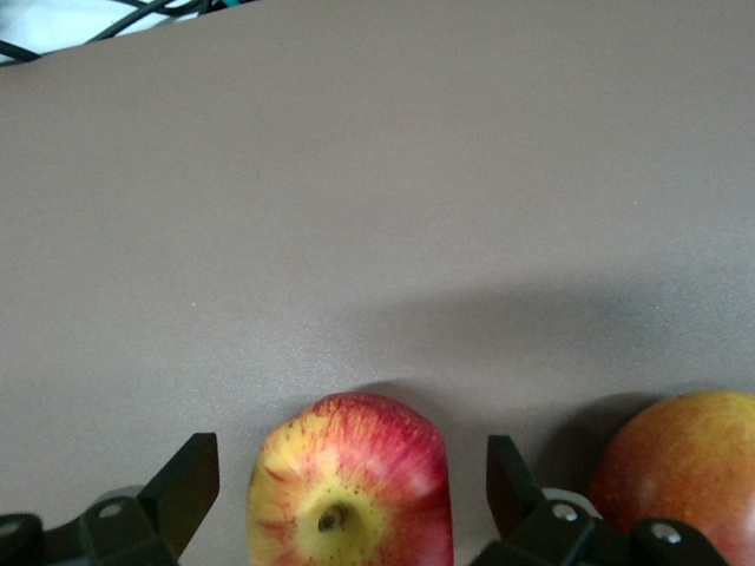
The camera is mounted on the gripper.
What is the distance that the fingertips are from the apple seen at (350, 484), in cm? Around 3.2 cm, I'd say.
